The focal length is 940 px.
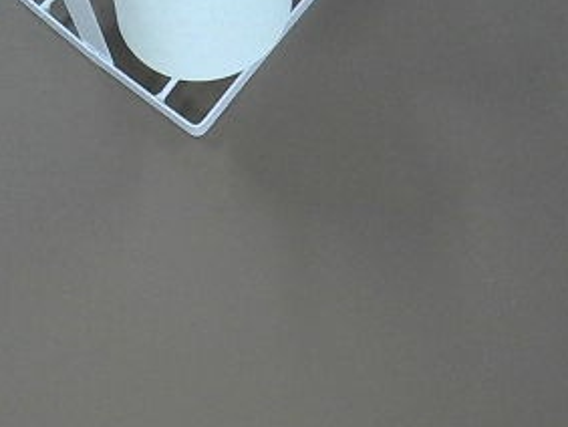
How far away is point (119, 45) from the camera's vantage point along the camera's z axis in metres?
0.48

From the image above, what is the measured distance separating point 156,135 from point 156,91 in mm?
23

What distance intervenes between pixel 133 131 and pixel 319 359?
14.7cm

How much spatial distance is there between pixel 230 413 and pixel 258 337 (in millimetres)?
39

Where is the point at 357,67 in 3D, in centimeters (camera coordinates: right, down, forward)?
(3.6, -7.3, 48.5)

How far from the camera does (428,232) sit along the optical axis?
466 mm

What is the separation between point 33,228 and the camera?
0.46m

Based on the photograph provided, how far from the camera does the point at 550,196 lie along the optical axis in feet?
1.55

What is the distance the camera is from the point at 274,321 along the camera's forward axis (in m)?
0.45

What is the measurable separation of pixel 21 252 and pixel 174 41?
0.15 metres

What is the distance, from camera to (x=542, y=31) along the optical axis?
49.2cm

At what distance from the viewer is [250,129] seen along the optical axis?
476mm

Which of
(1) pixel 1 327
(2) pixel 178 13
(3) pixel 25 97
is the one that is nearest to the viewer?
(2) pixel 178 13

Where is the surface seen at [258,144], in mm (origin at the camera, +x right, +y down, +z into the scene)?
(-13, -35, 475)

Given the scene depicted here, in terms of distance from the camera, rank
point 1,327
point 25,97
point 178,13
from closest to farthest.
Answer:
1. point 178,13
2. point 1,327
3. point 25,97

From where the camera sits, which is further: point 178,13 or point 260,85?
point 260,85

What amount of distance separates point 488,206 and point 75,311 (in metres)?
0.21

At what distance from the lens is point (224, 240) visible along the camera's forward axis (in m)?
0.46

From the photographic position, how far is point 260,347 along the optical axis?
45.0cm

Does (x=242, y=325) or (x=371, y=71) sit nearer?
(x=242, y=325)

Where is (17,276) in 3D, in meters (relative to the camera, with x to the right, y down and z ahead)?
(-0.132, 0.031, 0.455)

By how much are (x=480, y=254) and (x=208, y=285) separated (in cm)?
13.2
